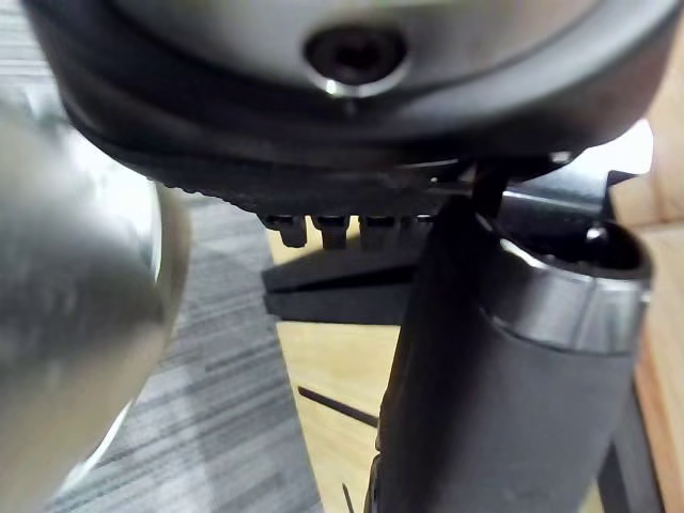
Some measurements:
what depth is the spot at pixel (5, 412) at approx. 11.9 centimeters
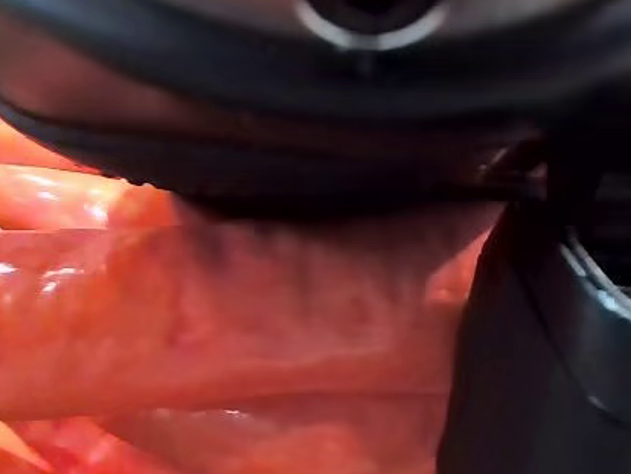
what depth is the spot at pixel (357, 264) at approx. 7.3 centimeters
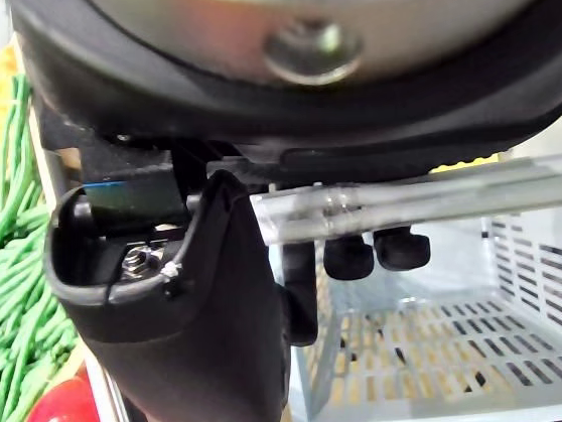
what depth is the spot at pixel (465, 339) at approx. 26.7 centimeters
